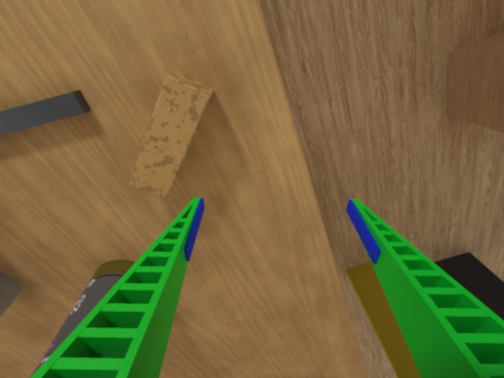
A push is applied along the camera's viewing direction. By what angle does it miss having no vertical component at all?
59°

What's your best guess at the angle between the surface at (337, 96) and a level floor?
0°

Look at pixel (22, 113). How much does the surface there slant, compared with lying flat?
0°

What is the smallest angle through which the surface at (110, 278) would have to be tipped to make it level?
90°

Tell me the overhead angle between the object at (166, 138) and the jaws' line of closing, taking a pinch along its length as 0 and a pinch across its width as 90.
62°

